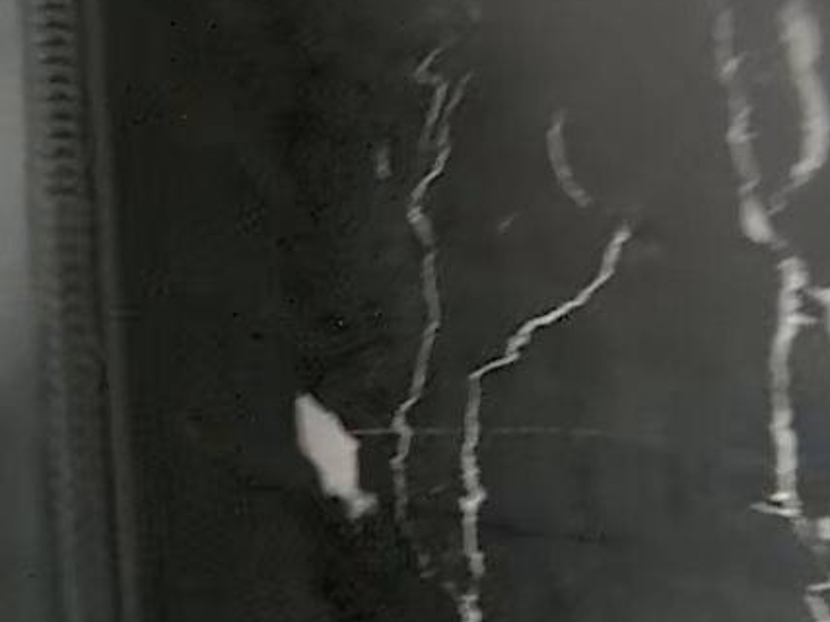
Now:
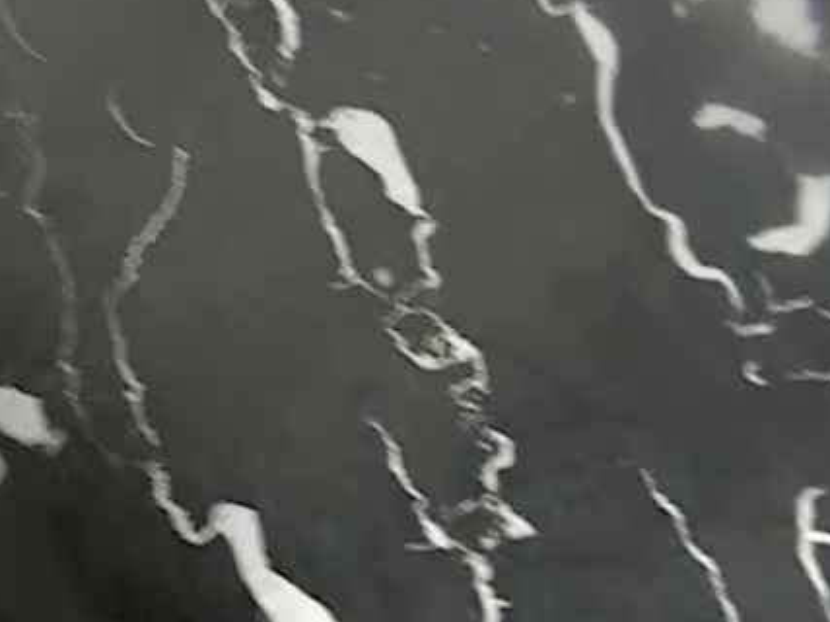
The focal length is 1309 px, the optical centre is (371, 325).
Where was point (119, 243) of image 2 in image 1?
[509, 309]
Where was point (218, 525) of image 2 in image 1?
out of view
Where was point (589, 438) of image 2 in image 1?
out of view
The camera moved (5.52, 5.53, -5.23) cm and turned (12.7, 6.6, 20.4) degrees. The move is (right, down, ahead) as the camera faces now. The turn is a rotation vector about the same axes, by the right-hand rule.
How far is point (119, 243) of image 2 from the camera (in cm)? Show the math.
In image 1: (509, 309)
Lens distortion: small
Without the rotation = (509, 309) rotated by (-12.7, -6.6, -20.4) degrees = (399, 575)
Parallax in y = 575 - 243 = 332 px
Pixels from centre = 575 - 325 = 250 px
Depth = (focal length * move down - pixels from centre * move ahead) / parallax = (1309 * 5.53 - 250 * (-5.23)) / 332 = (7238.77 - (-1307.5)) / 332 = 8546.27 / 332 = 25.7 cm
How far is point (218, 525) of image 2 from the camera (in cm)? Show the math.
In image 1: out of view, so can't triangulate
Depth by eye ≈ 24.0 cm
